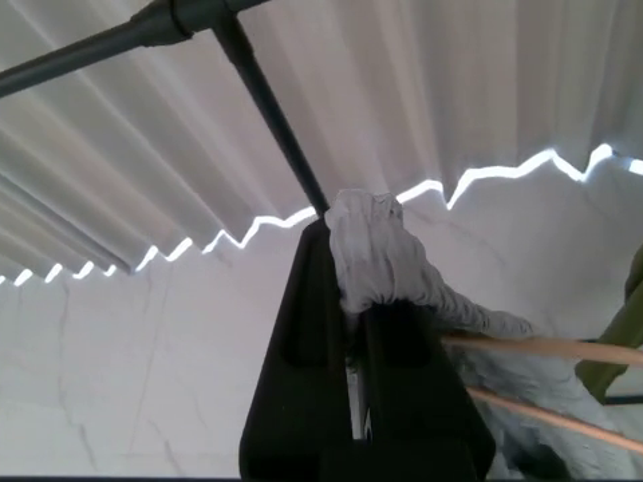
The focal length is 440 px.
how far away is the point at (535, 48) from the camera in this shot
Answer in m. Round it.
Somewhere near 1.05 meters.
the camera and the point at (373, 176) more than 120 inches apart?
no
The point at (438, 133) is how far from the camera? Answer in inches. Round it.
50 inches, roughly.
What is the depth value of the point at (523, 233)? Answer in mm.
Estimated at 1333 millimeters.
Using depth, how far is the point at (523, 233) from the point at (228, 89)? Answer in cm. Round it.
Around 96 centimeters, point to point.
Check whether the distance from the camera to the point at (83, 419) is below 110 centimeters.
no
